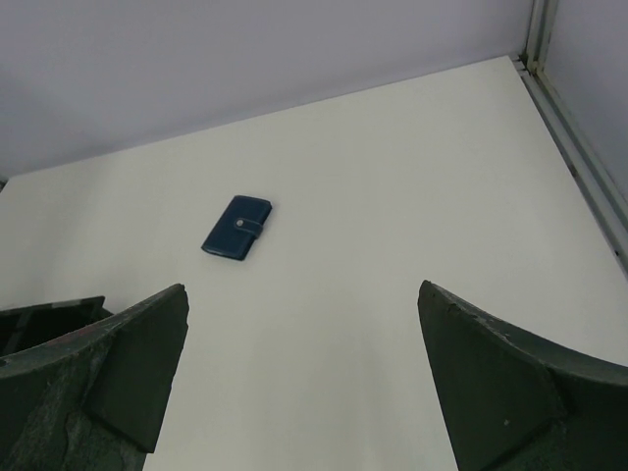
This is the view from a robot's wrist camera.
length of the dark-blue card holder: 11cm
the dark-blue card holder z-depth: 57cm
